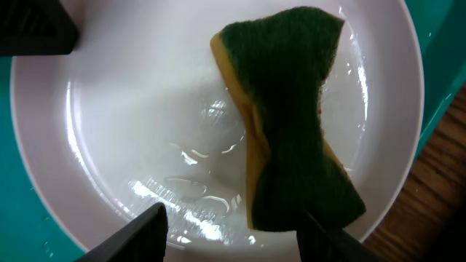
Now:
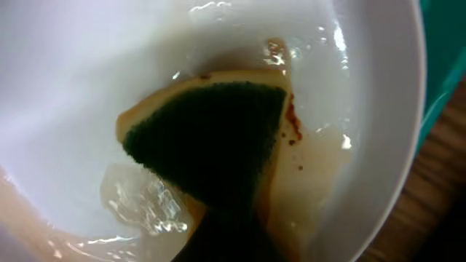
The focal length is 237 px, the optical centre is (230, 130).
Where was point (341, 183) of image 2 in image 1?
[363, 167]
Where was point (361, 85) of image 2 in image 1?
[382, 88]
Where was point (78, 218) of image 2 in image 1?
[147, 179]
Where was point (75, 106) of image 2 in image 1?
[159, 90]
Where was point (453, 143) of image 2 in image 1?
[464, 142]
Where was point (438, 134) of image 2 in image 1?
[450, 134]
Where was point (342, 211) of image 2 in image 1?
[364, 191]
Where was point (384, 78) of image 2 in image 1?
[401, 83]
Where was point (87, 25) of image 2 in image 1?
[177, 32]
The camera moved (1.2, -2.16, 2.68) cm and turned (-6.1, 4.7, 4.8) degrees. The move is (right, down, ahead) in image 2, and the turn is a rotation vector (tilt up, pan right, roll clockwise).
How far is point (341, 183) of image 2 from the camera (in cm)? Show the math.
In image 1: (363, 167)
Lens distortion: small
Corrected for the turn = (363, 167) rotated by (6.1, -4.7, -4.8) degrees = (339, 131)
Disparity in y = 131 - 183 = -52 px
Pixels from centre = 131 - 130 = 1 px
Depth = (focal length · move down - pixels from centre · move ahead) / disparity = (237 · (-2.16) - 1 · 2.68) / (-52) = (-511.92 - 2.68) / (-52) = -514.6 / (-52) = 9.9 cm
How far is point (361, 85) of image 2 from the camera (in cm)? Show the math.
In image 1: (382, 88)
Lens distortion: small
Corrected for the turn = (382, 88) rotated by (6.1, -4.7, -4.8) degrees = (355, 52)
Disparity in y = 52 - 85 = -33 px
Pixels from centre = 52 - 130 = -78 px
Depth = (focal length · move down - pixels from centre · move ahead) / disparity = (237 · (-2.16) - (-78) · 2.68) / (-33) = (-511.92 - (-209.04)) / (-33) = -302.88 / (-33) = 9.2 cm
